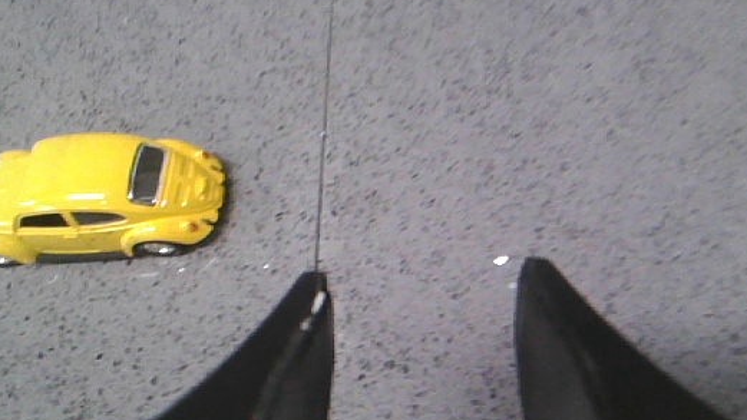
> Before grasping the yellow beetle at (88, 192), should you move the gripper right?
No.
> Question for the scene: gripper goes 30 centimeters ahead in its facing direction — is the yellow beetle at (88, 192) still beyond it?
No.
